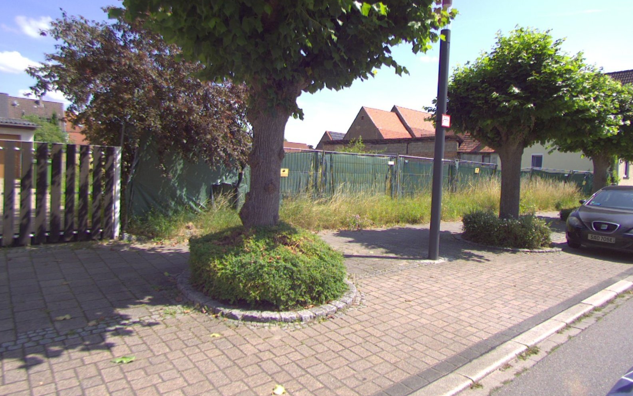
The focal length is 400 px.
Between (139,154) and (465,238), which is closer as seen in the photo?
(139,154)

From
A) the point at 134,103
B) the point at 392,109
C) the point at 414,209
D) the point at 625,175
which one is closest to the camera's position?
the point at 134,103

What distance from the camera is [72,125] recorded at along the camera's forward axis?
738 cm

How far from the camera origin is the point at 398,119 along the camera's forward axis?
2285 inches

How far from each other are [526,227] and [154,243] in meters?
7.37

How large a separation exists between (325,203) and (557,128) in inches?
218

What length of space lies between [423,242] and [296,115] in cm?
454

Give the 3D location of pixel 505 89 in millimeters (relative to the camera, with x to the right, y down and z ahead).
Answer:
(3907, -2152, 8128)

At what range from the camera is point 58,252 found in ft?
19.0

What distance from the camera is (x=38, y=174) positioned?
606 centimetres

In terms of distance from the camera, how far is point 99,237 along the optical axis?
6.72 metres

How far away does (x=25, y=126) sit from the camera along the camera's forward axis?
19528 mm

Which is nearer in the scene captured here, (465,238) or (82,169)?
(82,169)

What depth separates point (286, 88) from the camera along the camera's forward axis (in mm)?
4898

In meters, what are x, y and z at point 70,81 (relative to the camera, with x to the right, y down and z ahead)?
(-4.50, -2.04, 7.18)

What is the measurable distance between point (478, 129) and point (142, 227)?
7.44 m

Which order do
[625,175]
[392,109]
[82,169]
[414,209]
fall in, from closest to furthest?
[82,169], [414,209], [625,175], [392,109]

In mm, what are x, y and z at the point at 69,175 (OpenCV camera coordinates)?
(-3948, -351, 6334)

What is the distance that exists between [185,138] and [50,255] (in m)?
2.86

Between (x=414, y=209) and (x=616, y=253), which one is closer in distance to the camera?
(x=616, y=253)

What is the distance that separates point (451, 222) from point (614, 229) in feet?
13.8

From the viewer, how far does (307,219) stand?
9376 mm

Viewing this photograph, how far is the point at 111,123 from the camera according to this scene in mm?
7268
